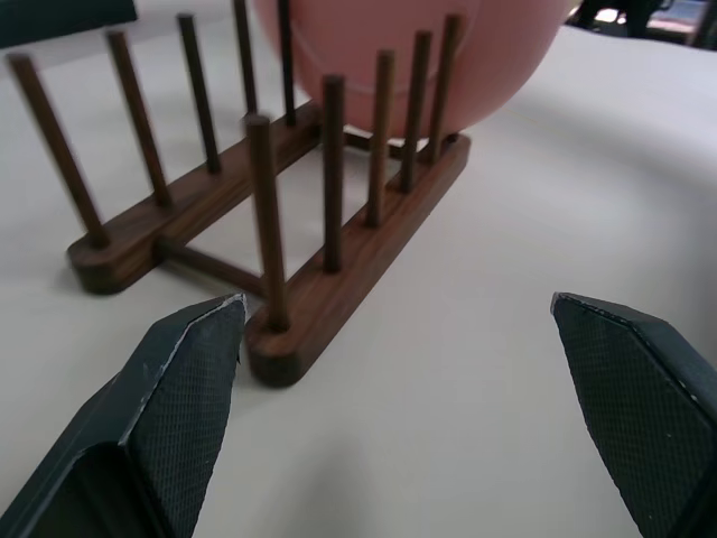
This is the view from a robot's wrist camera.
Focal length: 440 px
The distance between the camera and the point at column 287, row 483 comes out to 13.6 cm.
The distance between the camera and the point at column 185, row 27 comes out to 19.8 cm.
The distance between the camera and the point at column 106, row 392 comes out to 6.2 cm.
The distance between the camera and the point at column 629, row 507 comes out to 7.5 cm.
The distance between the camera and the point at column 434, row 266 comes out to 22.0 cm.
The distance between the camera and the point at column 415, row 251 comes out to 22.8 cm.
